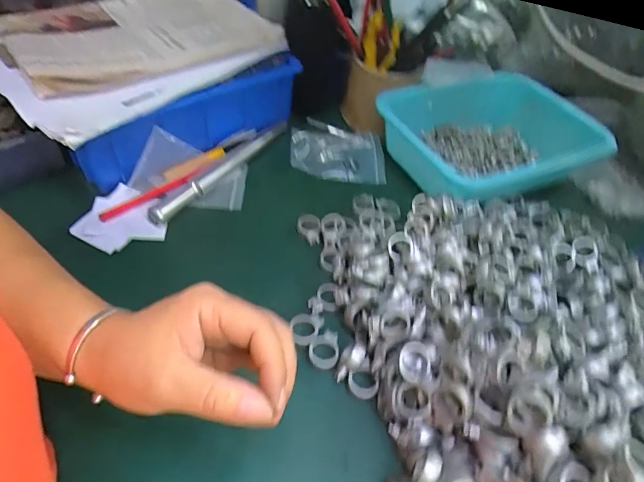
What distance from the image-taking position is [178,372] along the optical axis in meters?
0.204

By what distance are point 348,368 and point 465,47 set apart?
60.3 cm

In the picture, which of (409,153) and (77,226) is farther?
(409,153)

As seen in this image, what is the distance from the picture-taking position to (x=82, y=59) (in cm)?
46.6

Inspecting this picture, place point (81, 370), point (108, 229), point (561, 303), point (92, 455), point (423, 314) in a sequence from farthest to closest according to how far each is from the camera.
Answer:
point (108, 229) → point (561, 303) → point (423, 314) → point (92, 455) → point (81, 370)

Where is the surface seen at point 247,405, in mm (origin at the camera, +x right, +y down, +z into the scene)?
(-37, 81, 205)

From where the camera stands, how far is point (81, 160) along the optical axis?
1.466 feet

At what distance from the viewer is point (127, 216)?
0.440 metres

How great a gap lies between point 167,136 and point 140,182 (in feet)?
0.233

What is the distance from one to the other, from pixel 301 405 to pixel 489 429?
136 mm

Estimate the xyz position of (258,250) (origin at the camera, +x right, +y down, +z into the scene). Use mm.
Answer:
(-75, 12, 492)

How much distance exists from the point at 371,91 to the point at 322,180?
0.153 metres

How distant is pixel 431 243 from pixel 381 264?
0.206 ft

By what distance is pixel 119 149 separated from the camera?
456 millimetres

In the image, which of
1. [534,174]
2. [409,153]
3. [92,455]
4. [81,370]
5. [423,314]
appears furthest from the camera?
[409,153]

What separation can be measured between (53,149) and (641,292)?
63.2 cm

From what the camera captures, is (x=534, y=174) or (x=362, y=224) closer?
(x=362, y=224)

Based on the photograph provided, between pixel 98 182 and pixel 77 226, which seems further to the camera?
pixel 98 182

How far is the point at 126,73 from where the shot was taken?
1.452 feet

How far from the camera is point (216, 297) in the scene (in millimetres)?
225

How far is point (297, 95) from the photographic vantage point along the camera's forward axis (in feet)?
2.050

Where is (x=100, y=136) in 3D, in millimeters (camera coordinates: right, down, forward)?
(-221, -105, 415)

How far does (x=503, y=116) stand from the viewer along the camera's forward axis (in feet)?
2.004
